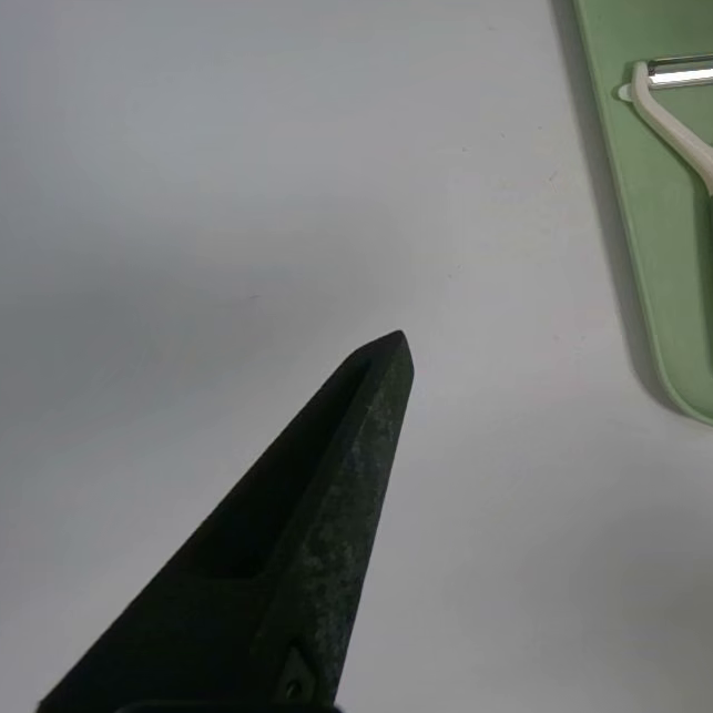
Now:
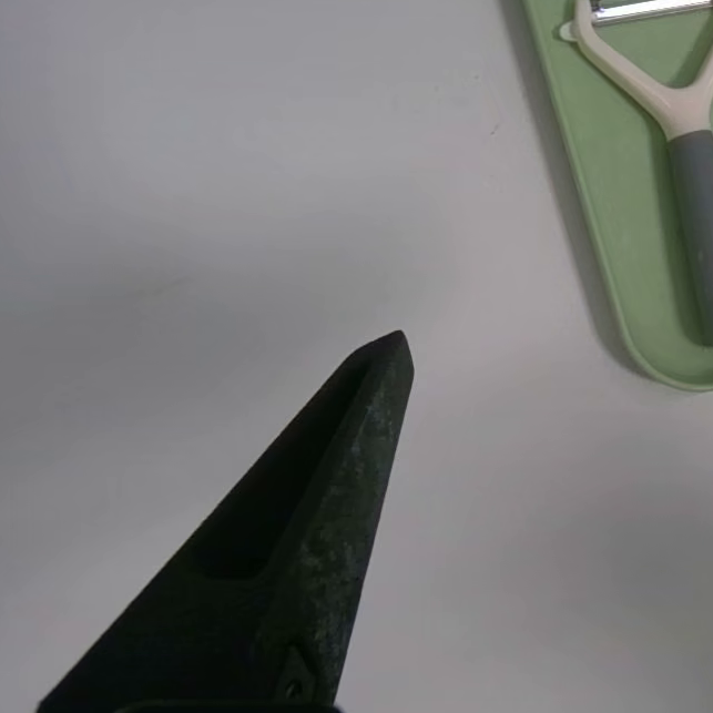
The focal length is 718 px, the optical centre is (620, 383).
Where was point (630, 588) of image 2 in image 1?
[648, 613]
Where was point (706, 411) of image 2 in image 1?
out of view
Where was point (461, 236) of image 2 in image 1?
[516, 270]
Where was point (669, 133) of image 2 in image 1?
[711, 189]
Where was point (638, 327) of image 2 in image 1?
[672, 365]
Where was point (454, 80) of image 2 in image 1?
[520, 128]
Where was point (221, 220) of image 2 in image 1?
[298, 239]
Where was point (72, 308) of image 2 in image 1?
[153, 311]
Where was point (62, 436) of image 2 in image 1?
[131, 430]
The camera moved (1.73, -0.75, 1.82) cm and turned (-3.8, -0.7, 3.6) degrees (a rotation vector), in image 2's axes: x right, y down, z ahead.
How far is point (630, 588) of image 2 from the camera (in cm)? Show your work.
In image 1: (648, 613)
Lens distortion: small
Corrected for the turn = (648, 613) rotated by (3.8, 0.7, -3.6) degrees = (669, 559)
Disparity in x = 669 − 630 = 39 px
Pixels from centre = 669 − 620 = 49 px
Depth = (focal length × move right − pixels from centre × move ahead) / disparity = (718 × 1.73 − 49 × 1.82) / 39 = (1242.14 − 89.18) / 39 = 1152.96 / 39 = 29.6 cm
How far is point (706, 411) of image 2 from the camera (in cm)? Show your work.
In image 1: out of view, so can't triangulate
Depth ≈ 29.6 cm
